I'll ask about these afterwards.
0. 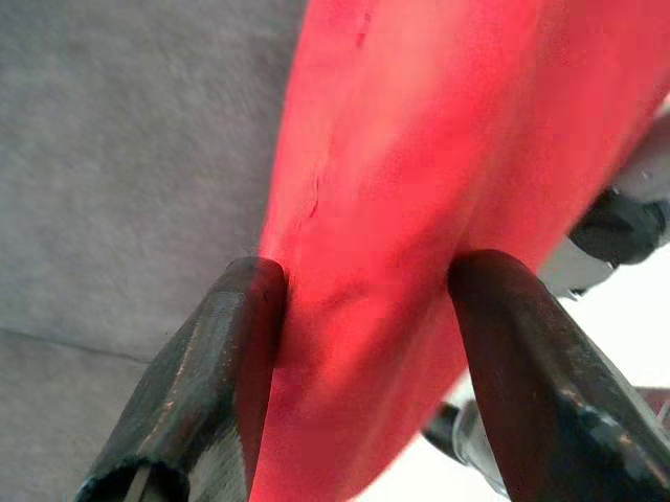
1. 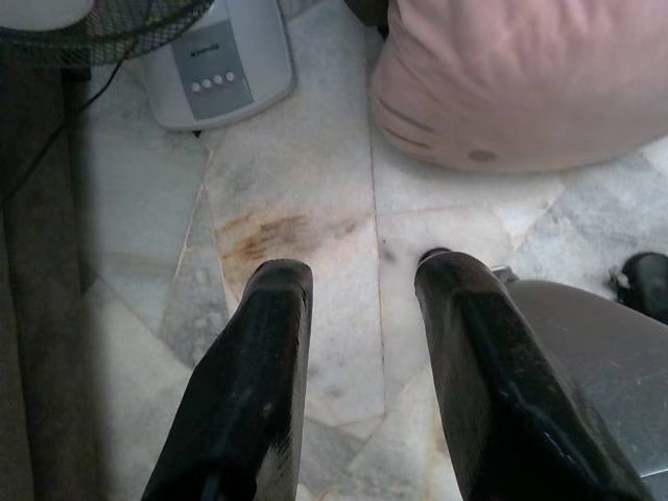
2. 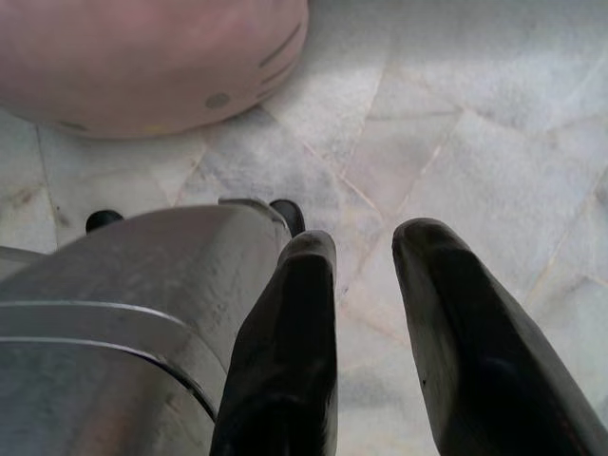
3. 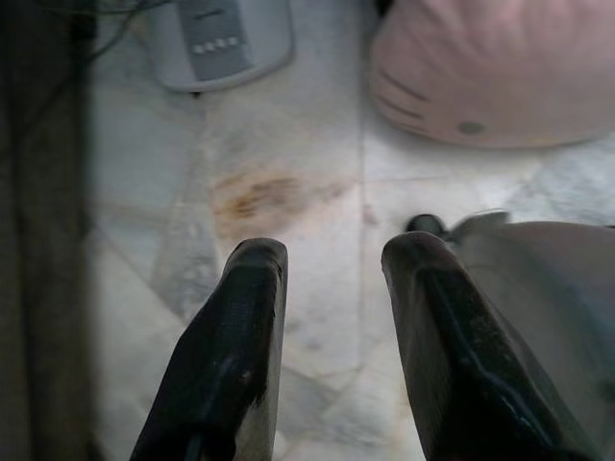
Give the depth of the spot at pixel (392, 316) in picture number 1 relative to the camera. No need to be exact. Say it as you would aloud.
twenty-five inches
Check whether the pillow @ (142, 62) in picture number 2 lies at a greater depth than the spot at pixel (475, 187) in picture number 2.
no
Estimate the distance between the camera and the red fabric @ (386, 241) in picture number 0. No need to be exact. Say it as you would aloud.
three inches
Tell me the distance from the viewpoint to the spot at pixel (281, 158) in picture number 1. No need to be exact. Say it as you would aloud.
twenty-six inches
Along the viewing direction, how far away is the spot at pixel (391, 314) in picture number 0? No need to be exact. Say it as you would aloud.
three inches
